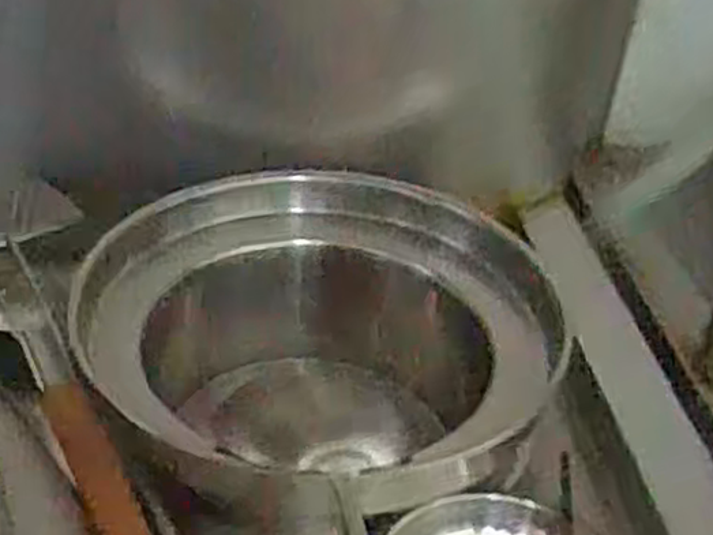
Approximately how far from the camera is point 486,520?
0.579 m

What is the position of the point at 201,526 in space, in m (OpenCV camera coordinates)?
(-0.089, 0.146, 0.568)

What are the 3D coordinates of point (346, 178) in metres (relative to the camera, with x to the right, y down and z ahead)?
(-0.008, -0.065, 0.745)

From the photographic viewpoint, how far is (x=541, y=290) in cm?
72.5

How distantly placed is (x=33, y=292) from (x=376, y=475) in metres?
0.283

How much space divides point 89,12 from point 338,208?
27.2cm

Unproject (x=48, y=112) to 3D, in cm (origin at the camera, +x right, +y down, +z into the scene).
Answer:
(-27.3, -13.7, 87.0)

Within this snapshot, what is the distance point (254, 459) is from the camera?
0.562 metres

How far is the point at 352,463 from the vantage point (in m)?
0.519

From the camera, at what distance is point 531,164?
1112 mm

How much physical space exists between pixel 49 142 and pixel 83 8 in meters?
0.138

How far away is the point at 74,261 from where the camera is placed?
2.196 feet

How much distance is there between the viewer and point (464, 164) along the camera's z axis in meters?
1.096

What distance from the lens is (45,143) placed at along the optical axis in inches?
34.55

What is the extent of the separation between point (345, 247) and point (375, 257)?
23 mm

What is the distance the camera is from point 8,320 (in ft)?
2.181

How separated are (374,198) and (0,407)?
1.028ft
